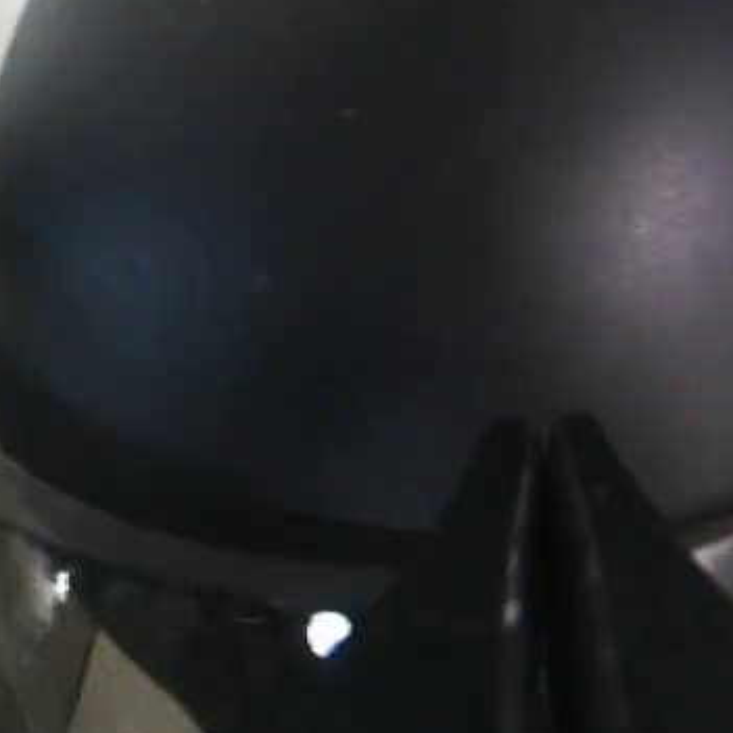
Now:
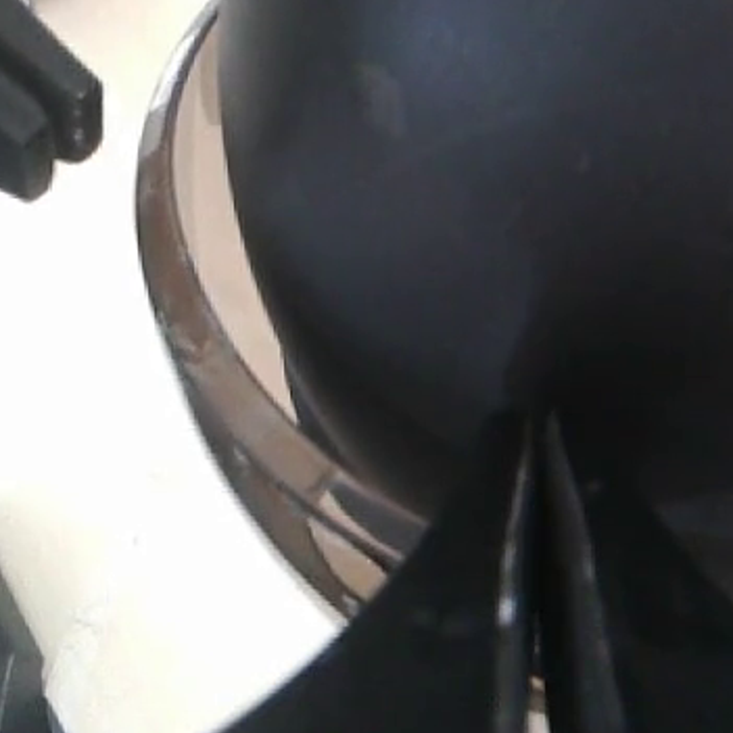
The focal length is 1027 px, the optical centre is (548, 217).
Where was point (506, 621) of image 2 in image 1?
on the gripper
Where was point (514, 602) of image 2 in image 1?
on the gripper
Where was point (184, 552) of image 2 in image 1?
out of view
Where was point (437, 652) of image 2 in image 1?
on the gripper
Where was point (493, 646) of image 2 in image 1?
on the gripper
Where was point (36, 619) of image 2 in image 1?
out of view
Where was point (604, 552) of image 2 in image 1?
on the gripper
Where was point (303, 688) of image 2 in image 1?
on the gripper
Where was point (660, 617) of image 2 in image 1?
on the gripper
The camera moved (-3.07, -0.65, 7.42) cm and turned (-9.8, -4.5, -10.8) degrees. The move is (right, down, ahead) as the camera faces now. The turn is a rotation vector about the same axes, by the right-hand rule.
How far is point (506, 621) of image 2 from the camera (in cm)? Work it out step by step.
Same point in image 1: it moves with the camera, so can't triangulate
Depth by eye ≈ 7.6 cm
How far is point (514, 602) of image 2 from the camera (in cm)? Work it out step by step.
Same point in image 1: it moves with the camera, so can't triangulate
Depth by eye ≈ 8.1 cm
